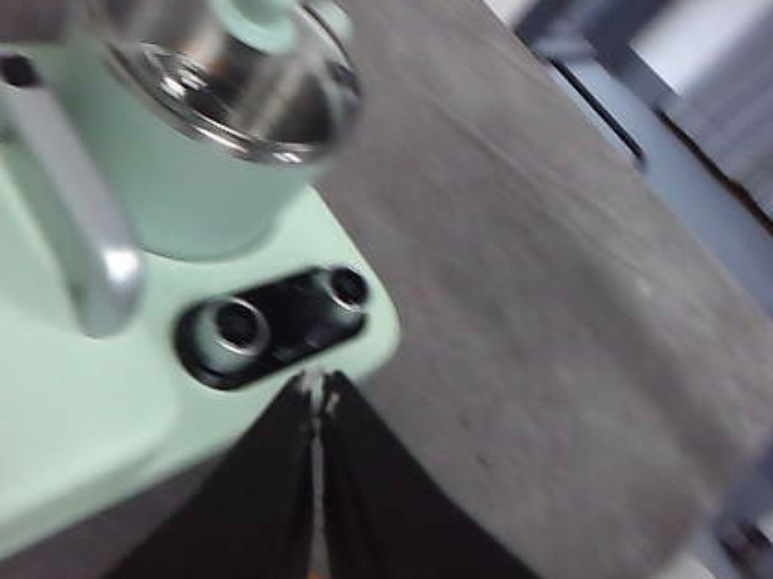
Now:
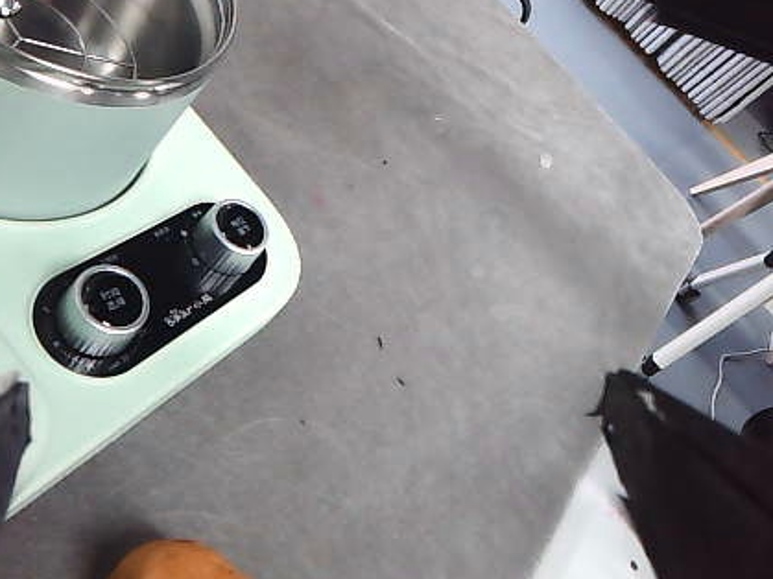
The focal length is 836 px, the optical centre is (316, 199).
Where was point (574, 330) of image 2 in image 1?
[661, 447]
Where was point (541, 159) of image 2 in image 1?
[638, 284]
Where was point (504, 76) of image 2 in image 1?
[605, 206]
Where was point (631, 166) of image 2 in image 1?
[732, 305]
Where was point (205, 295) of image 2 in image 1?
[311, 341]
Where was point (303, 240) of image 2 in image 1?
[402, 316]
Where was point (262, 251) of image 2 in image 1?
[365, 314]
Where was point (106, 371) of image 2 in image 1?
[220, 385]
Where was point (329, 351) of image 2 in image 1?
[417, 421]
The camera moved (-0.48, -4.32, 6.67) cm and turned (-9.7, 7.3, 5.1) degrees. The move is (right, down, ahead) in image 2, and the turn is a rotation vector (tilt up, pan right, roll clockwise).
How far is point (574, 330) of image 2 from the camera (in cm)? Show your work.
Same point in image 1: (661, 447)
Lens distortion: small
With the camera's turn undone = (661, 447) rotated by (9.7, -7.3, -5.1) degrees = (546, 267)
Shift in y = 267 - 330 = -63 px
Pixels from centre = 267 - 199 = 68 px
Depth = (focal length * move down - pixels from centre * move ahead) / shift = (836 * (-4.32) - 68 * 6.67) / (-63) = (-3611.52 - 453.56) / (-63) = -4065.08 / (-63) = 64.5 cm
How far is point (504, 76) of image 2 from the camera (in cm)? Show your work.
Same point in image 1: (605, 206)
Lens distortion: small
With the camera's turn undone = (605, 206) rotated by (9.7, -7.3, -5.1) degrees = (487, 45)
Shift in y = 45 - 76 = -31 px
Pixels from centre = 45 - 199 = -154 px
Depth = (focal length * move down - pixels from centre * move ahead) / shift = (836 * (-4.32) - (-154) * 6.67) / (-31) = (-3611.52 - (-1027.18)) / (-31) = -2584.34 / (-31) = 83.4 cm
